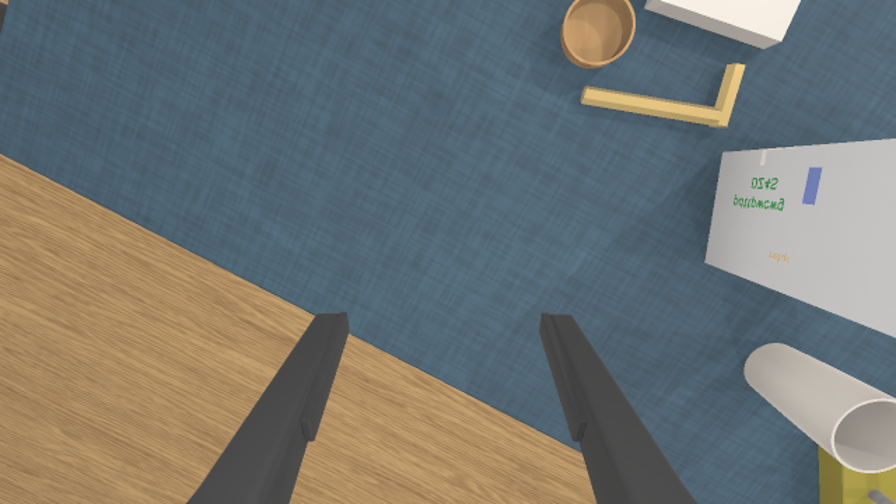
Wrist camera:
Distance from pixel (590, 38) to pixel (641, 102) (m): 0.039
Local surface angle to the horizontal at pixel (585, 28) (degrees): 0
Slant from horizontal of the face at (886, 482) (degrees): 0
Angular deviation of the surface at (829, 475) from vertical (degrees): 0
